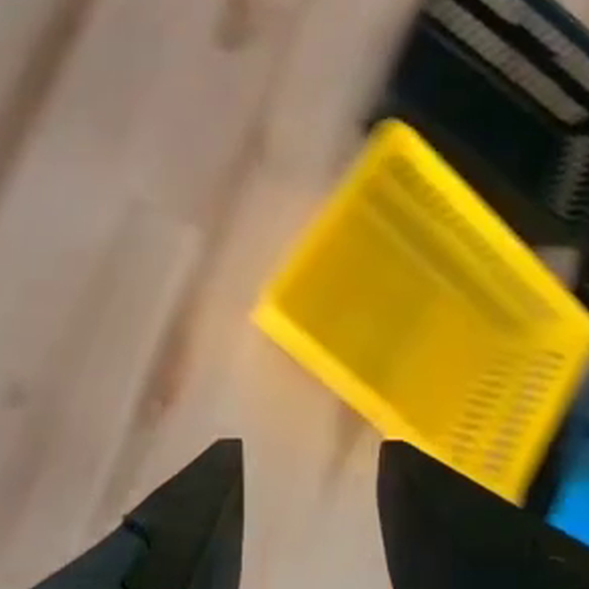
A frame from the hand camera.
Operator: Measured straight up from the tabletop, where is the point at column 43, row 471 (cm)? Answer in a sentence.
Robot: Its height is 0.0 centimeters.
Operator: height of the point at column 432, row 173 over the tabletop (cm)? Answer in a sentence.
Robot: It's 6.1 centimeters up.
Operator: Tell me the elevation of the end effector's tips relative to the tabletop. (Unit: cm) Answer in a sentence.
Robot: The tips are 20.8 centimeters up.
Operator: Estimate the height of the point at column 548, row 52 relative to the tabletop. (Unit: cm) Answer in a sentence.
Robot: Its height is 3.3 centimeters.
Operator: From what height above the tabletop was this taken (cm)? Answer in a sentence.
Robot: The camera is at 30.6 centimeters.
